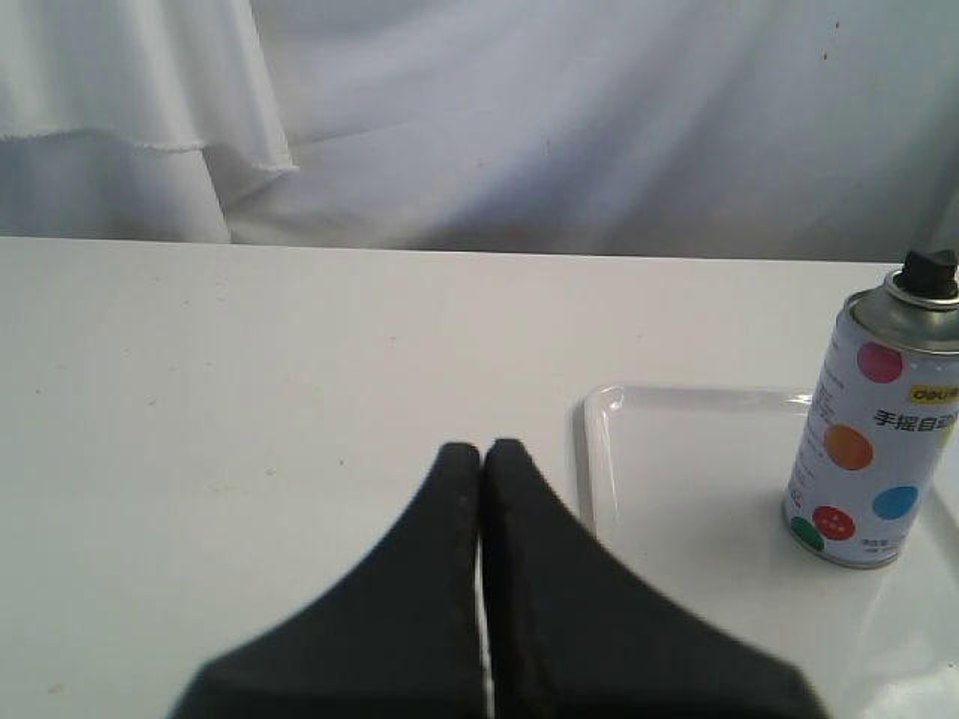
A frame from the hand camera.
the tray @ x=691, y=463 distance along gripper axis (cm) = 28.9
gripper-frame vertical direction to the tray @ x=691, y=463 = down
